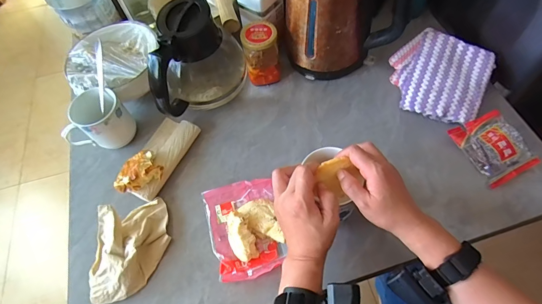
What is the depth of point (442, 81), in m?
0.556
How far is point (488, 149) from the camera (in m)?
0.492
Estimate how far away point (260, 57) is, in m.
0.574
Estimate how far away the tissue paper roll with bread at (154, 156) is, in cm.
55.5
